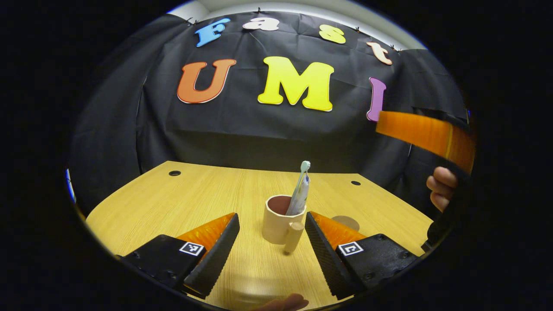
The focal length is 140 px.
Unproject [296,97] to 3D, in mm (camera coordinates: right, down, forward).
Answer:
(92, -300, 539)

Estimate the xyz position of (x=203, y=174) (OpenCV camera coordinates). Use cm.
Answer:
(-26.6, 6.7, 46.1)

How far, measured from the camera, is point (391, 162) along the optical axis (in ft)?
2.000

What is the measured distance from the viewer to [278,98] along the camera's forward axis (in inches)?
21.04

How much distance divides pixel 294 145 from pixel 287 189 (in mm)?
231

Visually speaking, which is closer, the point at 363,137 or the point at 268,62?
the point at 268,62

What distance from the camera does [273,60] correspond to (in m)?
0.483

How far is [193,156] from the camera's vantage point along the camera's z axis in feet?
1.810

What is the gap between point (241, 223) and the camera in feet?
0.870

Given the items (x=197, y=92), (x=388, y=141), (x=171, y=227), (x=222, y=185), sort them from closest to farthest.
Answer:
(x=171, y=227), (x=222, y=185), (x=197, y=92), (x=388, y=141)

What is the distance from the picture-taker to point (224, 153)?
568 millimetres

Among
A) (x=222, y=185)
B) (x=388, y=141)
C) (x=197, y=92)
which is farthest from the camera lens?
(x=388, y=141)

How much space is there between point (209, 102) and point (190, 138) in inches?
7.85

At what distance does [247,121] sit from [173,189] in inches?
16.13

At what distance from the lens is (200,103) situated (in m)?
0.502

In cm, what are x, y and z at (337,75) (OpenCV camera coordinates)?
(31.0, -47.5, 51.9)

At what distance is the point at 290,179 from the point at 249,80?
51.6 cm

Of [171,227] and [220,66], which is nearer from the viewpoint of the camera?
[171,227]

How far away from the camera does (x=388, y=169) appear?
62.0cm

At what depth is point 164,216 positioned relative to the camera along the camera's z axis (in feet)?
0.694

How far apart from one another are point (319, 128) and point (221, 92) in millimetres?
471

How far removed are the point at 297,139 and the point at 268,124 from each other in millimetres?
141

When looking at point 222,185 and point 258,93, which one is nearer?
point 222,185
